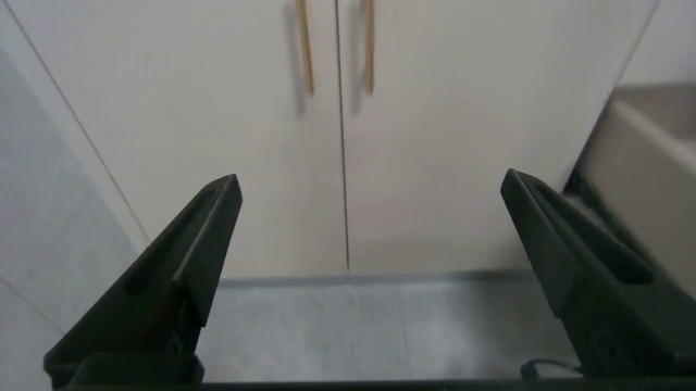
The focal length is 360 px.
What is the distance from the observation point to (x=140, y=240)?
673 mm

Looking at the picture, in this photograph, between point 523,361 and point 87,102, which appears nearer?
point 87,102

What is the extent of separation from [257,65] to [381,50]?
16.5 centimetres

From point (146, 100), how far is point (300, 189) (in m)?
0.265

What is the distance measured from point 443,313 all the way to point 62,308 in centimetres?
72.6

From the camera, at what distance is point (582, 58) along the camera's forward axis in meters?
0.479

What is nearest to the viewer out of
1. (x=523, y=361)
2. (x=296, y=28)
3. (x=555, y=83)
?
(x=296, y=28)

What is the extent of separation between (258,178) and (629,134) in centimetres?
56.8

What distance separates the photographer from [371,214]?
0.663 meters

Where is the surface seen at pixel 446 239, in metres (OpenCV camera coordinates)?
(0.202, 0.082, 0.719)

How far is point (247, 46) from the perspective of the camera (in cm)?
44.9

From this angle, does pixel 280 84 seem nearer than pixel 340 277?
Yes

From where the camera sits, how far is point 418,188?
2.051 feet

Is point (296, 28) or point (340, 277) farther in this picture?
point (340, 277)

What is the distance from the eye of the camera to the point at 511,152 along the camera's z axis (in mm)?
581

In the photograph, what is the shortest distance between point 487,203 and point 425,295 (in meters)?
0.313

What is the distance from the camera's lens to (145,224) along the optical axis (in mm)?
645

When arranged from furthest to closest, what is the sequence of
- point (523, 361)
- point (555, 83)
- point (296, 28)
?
point (523, 361)
point (555, 83)
point (296, 28)

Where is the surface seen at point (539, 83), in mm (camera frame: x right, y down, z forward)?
(277, -167, 502)

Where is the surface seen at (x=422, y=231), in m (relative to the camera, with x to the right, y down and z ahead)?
(0.149, 0.065, 0.701)

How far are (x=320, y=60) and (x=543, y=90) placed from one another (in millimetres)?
325

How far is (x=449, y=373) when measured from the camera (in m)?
0.723

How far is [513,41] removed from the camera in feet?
1.512
